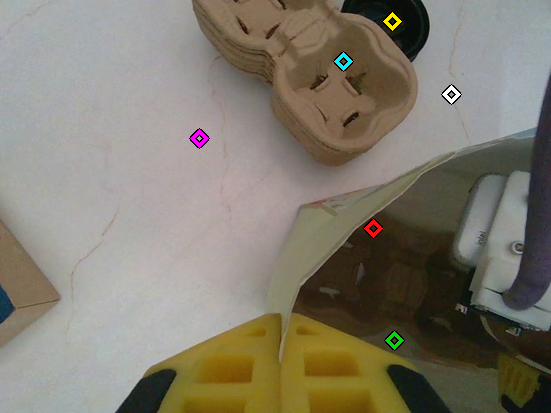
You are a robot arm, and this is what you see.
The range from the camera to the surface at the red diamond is 31.8 cm.
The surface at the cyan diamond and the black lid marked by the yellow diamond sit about 8.9 cm from each other.
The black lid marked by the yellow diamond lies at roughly 34.7 cm from the camera.
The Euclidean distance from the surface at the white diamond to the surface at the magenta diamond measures 27.8 cm.
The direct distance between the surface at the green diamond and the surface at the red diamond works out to 10.0 cm.
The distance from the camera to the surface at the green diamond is 29.1 cm.
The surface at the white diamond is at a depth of 37.1 cm.
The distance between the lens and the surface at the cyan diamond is 31.0 cm.
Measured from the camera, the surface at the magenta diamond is 34.3 cm away.
